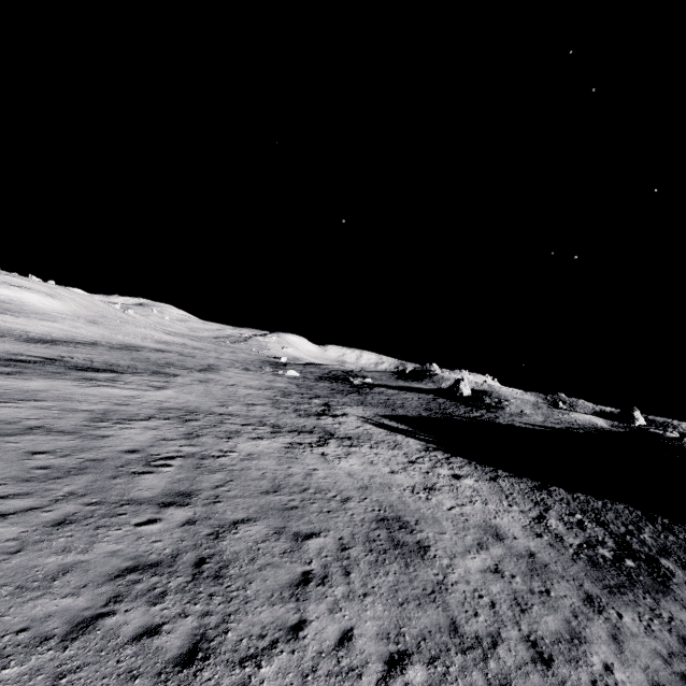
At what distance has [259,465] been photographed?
1723 centimetres

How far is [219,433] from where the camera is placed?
68.7ft

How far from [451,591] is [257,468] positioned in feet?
32.4

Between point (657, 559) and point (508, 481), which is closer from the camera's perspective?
point (657, 559)

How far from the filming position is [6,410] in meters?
16.8

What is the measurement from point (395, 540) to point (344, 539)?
2.08 metres

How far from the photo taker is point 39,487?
1084 centimetres

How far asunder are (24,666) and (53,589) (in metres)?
1.80

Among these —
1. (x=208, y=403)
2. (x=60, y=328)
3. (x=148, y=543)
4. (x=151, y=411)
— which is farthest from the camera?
(x=60, y=328)

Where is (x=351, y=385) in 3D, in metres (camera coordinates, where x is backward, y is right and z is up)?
(-69.34, 1.61, -8.81)

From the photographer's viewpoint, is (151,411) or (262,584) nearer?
(262,584)

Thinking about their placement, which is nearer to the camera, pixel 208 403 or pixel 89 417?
pixel 89 417

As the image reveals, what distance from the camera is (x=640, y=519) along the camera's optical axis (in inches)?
781

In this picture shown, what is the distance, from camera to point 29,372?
25238mm

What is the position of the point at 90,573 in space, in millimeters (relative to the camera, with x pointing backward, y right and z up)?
(-7878, -5790, -5323)

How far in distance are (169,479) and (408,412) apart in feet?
121

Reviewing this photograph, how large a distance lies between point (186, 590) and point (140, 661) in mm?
1881

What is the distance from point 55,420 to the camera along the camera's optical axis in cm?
1683

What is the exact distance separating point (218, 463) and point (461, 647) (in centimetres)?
1187

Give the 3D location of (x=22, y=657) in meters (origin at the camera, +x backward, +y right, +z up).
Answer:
(-5.76, -5.39, -5.30)

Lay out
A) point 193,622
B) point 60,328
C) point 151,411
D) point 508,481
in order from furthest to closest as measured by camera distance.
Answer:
point 60,328 > point 508,481 > point 151,411 > point 193,622

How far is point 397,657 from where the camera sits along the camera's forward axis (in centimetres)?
750

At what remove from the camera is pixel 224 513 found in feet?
38.9
